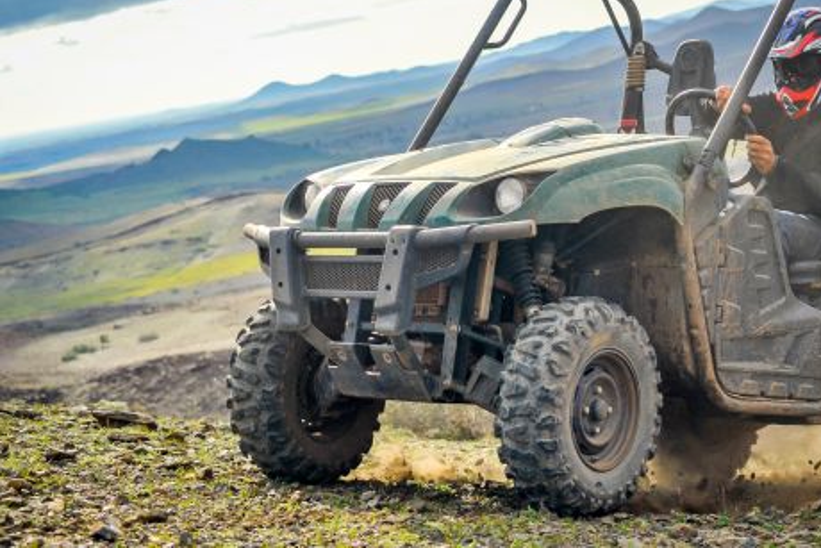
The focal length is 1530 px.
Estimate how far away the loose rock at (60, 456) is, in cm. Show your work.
Edge pixels: (44, 456), (76, 456)
Real size ≈ 17.6 cm
Size in pixels = 76 - 44 = 32 px
Distance = focal length * real size / size in pixels = 1530 * 17.6 / 32 = 841.5 cm
